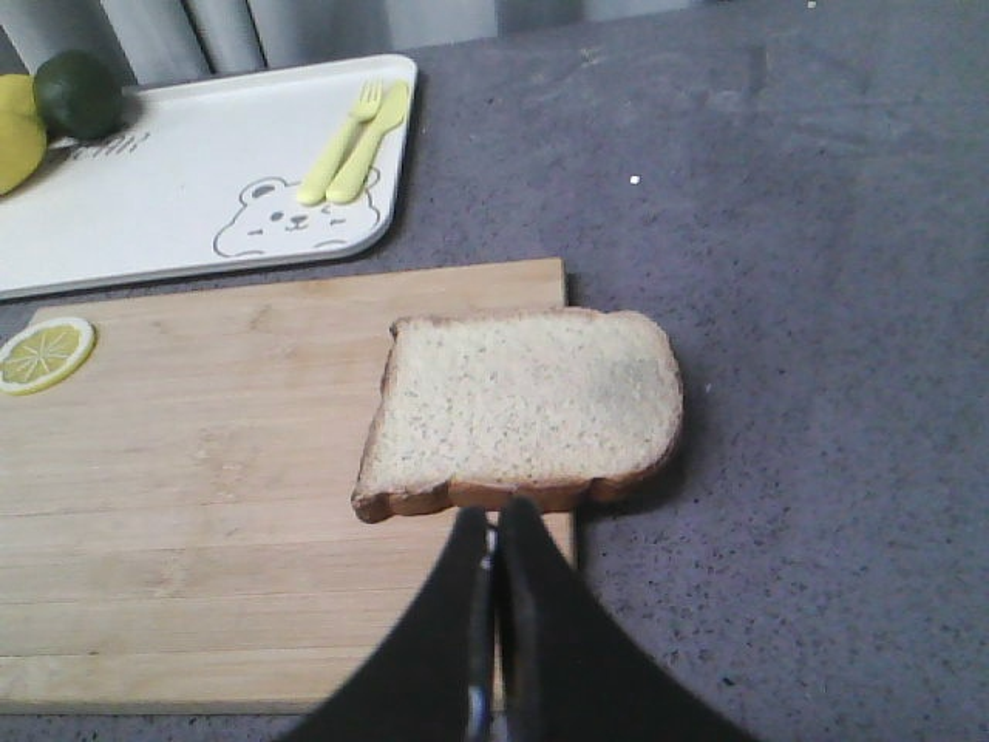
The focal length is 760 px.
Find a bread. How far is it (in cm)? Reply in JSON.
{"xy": [553, 405], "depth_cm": 33.0}
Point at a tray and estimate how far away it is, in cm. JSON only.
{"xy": [187, 194], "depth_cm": 56.0}
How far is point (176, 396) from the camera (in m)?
0.397
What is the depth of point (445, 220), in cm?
49.3
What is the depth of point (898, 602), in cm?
28.2
